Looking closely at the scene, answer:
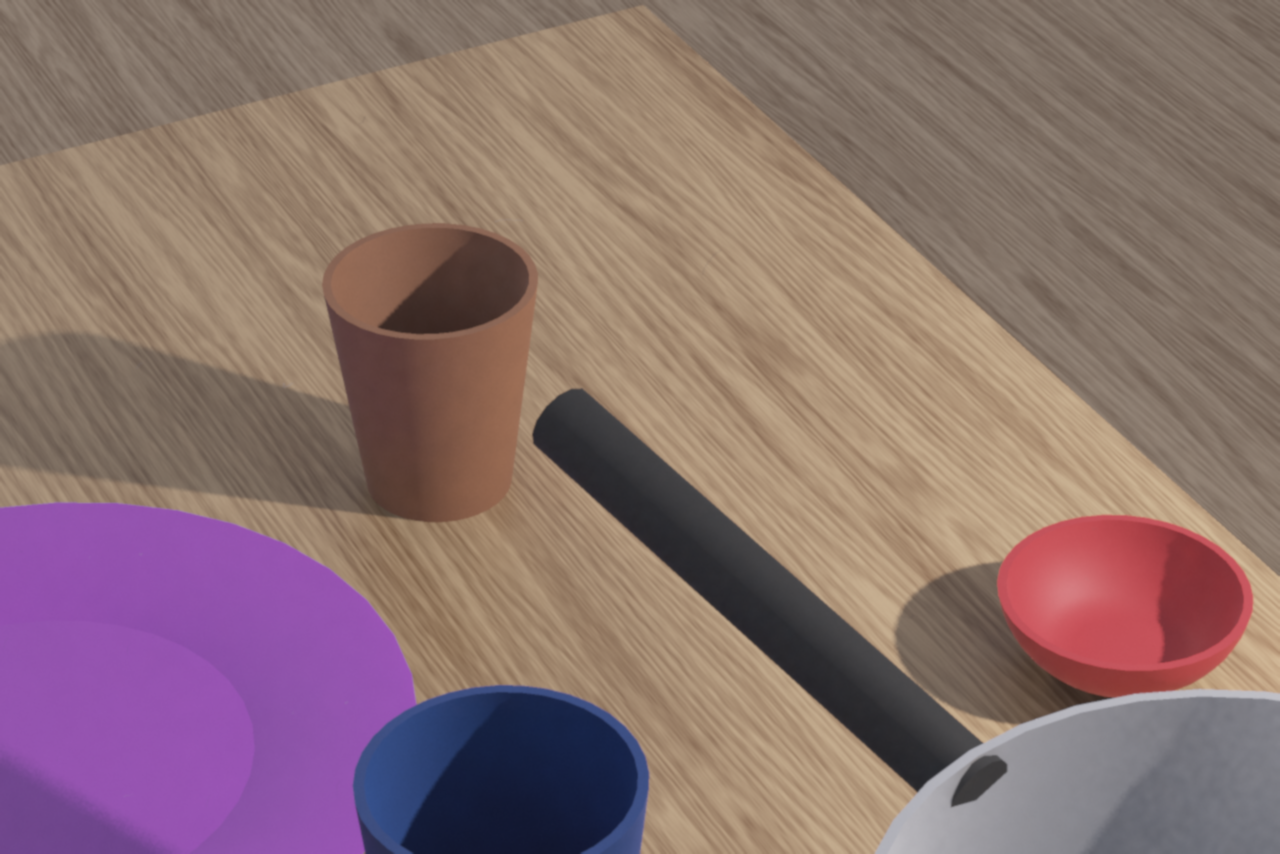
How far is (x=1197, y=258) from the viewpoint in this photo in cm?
255.6

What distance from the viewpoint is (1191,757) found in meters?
0.920

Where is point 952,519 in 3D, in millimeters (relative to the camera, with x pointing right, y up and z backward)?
(107, -32, -1167)

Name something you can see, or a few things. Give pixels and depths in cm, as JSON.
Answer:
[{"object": "bowl", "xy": [1124, 603], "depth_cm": 112.0}]

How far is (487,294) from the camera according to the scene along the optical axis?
1.172 m

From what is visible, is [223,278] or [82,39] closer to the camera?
[223,278]

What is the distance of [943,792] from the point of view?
2.896 feet

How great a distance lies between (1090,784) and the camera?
36.17 inches

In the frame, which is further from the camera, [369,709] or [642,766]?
[369,709]

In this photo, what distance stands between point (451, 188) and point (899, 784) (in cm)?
39.1

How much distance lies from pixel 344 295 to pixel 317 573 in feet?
0.326

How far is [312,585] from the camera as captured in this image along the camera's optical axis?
111.6cm

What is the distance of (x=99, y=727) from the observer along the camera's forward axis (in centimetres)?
107.1

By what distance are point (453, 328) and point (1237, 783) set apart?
369 mm

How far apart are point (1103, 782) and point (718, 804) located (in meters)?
0.164

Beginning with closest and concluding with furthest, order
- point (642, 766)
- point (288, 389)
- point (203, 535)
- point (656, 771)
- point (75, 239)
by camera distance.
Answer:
point (642, 766), point (656, 771), point (203, 535), point (288, 389), point (75, 239)

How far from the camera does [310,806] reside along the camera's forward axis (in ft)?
3.379

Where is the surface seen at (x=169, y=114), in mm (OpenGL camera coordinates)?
(-379, 252, -2738)
